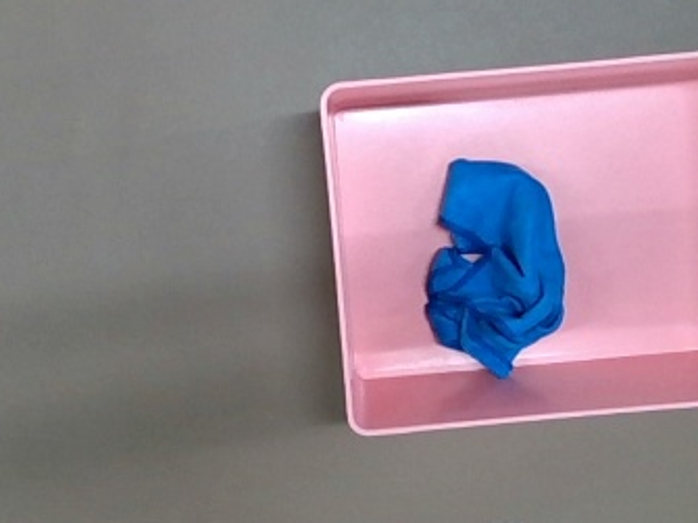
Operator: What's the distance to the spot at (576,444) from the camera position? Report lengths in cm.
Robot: Approx. 67.3 centimeters
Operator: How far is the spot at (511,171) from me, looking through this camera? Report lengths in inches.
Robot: Approx. 24.8 inches
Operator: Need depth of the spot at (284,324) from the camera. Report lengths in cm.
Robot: Approx. 64.8 centimeters
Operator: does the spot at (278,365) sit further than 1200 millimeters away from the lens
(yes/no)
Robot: No
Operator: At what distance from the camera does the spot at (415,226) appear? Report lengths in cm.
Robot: Approx. 64.3 centimeters
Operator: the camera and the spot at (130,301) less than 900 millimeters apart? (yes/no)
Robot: Yes
